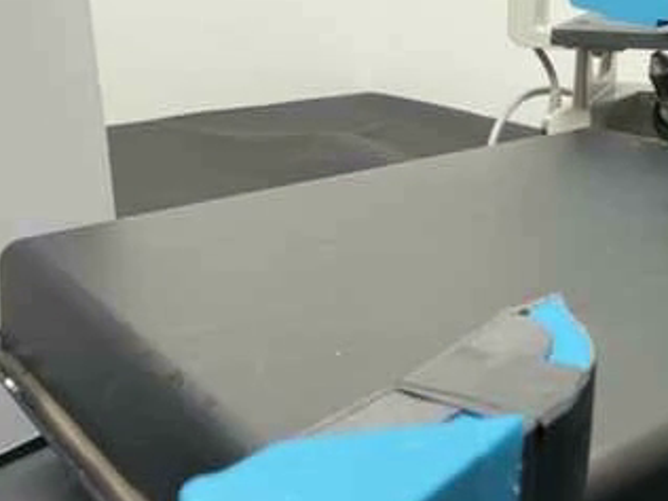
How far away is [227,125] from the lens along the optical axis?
1263 mm

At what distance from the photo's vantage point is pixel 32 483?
0.456 metres

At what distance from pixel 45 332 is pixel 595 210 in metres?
0.233

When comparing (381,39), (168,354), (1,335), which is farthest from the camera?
(381,39)

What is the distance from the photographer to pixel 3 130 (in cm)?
45.1

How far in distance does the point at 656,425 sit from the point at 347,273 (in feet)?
0.469

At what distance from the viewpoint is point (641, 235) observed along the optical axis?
1.236 feet

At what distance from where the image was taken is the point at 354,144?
113.8 centimetres

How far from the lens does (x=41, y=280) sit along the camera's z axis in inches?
14.79

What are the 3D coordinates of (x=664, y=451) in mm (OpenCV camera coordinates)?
(83, 51, 234)

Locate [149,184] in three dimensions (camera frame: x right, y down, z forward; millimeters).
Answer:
(-188, -68, 989)

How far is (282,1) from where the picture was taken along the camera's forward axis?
55.06 inches

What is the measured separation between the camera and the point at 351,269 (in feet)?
1.172

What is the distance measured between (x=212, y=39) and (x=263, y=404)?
1147 mm

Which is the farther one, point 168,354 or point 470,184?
point 470,184

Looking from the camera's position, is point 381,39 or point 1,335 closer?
point 1,335

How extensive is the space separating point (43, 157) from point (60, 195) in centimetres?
2.1

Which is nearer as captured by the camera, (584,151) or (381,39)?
(584,151)

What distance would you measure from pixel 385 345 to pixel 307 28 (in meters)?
1.205

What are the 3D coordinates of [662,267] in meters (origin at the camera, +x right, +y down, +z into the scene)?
(0.122, 0.006, 0.343)

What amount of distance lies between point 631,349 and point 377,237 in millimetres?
135

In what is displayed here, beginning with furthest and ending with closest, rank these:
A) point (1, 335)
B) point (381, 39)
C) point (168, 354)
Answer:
point (381, 39) > point (1, 335) > point (168, 354)

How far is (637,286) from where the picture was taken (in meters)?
0.327
